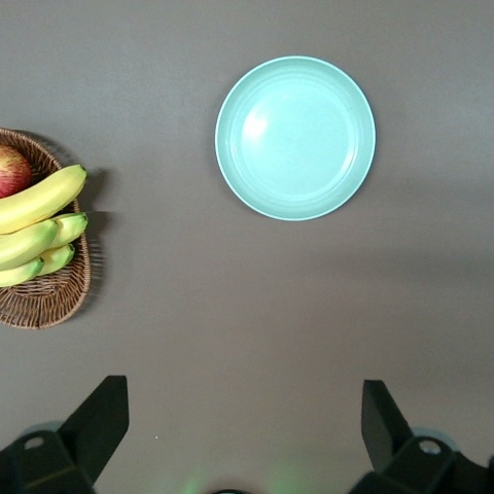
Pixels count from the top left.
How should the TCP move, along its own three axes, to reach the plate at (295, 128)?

right: 42 millimetres, up: 189 millimetres and forward: 362 millimetres

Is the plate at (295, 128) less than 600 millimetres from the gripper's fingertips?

yes

